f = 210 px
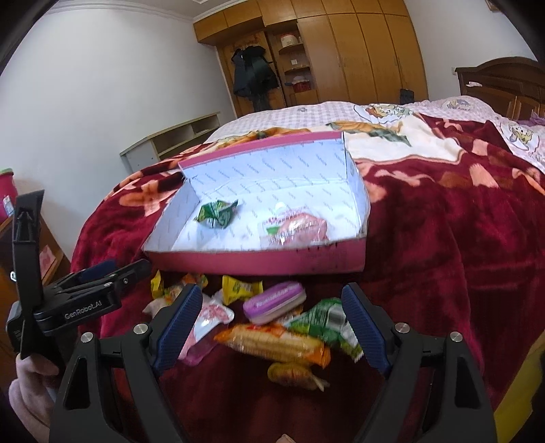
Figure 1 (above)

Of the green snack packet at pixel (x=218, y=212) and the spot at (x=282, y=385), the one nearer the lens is the spot at (x=282, y=385).
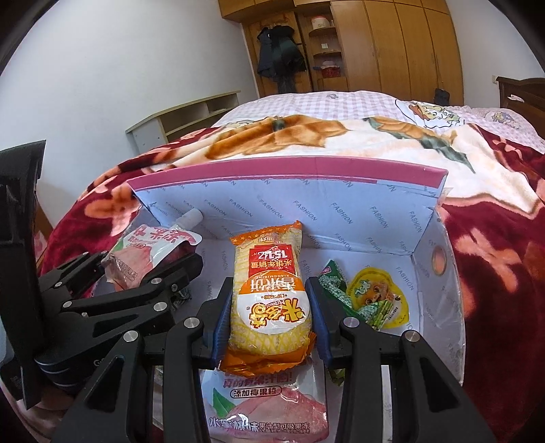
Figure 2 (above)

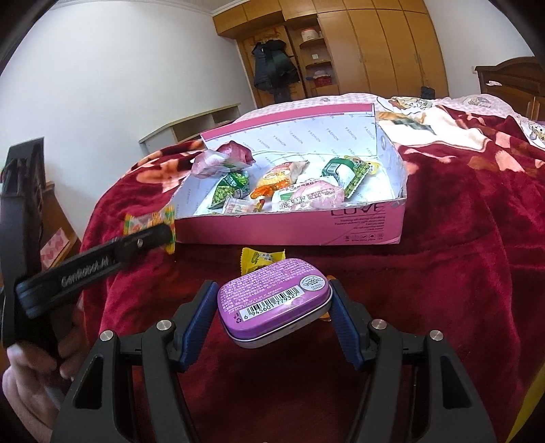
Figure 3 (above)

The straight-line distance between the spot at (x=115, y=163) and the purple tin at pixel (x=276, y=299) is one hundred sixty-eight centimetres.
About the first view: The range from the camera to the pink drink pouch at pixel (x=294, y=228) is twenty-one centimetres.
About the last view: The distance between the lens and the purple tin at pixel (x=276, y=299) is nine centimetres.
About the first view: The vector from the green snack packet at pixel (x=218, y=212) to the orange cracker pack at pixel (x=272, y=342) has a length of twenty centimetres.
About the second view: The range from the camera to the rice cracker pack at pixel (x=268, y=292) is ten centimetres.
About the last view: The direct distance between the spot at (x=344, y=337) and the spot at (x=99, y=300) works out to thirty-eight centimetres.
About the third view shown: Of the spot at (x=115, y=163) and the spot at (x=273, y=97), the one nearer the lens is the spot at (x=115, y=163).
